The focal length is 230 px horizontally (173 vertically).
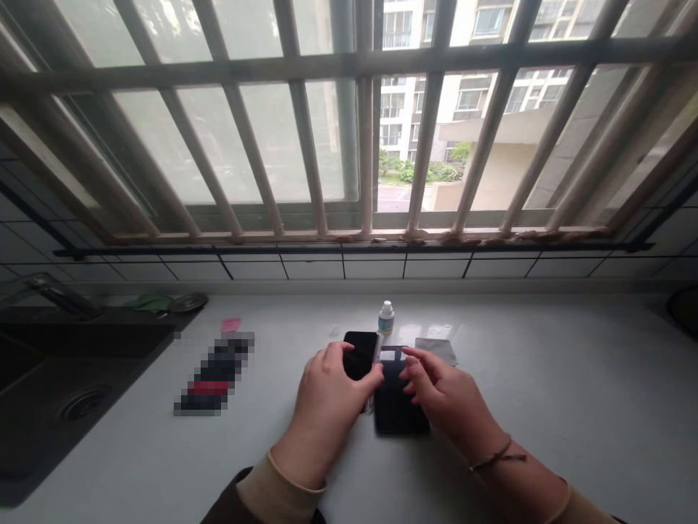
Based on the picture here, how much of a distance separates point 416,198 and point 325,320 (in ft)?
1.329

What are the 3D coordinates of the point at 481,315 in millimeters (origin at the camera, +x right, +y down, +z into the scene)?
(307, 166, 530)

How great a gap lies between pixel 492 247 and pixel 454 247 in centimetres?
8.4

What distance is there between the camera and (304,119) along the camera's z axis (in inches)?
14.89

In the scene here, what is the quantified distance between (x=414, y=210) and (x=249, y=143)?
34.5 centimetres

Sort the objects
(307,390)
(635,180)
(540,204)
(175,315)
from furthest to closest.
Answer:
(540,204), (175,315), (635,180), (307,390)

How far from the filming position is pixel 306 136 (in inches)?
15.58

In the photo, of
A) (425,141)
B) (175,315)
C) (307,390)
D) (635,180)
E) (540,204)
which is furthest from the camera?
(540,204)

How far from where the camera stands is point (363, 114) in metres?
0.371

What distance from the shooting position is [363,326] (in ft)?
1.699

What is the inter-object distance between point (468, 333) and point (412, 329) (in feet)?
0.372

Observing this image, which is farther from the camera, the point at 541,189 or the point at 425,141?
the point at 541,189

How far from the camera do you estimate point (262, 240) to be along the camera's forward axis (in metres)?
0.550

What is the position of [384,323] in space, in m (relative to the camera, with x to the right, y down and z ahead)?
(0.076, 0.172, 0.485)

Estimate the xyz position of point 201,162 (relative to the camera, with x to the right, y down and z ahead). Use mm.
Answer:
(-271, -245, 436)

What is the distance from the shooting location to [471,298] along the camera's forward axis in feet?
1.914

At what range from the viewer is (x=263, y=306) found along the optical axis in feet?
1.949

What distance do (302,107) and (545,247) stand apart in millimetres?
604

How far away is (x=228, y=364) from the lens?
442 millimetres

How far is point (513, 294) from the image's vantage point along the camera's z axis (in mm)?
601

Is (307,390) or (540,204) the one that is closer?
(307,390)

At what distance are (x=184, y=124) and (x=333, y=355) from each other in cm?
54.6

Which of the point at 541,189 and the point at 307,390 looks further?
the point at 541,189
